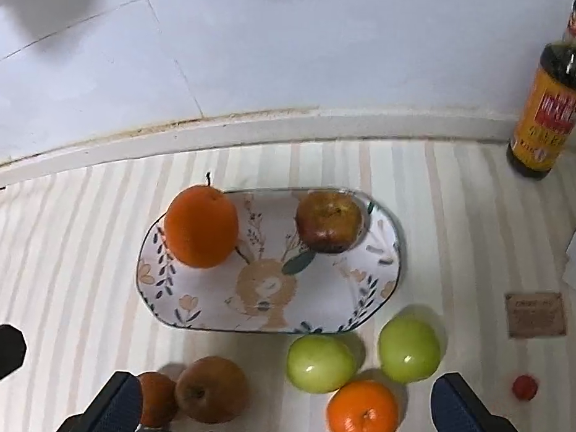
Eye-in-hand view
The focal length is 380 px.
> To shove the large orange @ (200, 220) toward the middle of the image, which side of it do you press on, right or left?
left
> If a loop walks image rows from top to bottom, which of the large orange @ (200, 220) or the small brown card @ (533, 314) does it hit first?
the large orange
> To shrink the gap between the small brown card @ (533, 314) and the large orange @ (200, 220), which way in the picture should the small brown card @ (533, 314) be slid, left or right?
left
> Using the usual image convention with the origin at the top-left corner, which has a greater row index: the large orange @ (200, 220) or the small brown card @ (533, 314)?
the small brown card
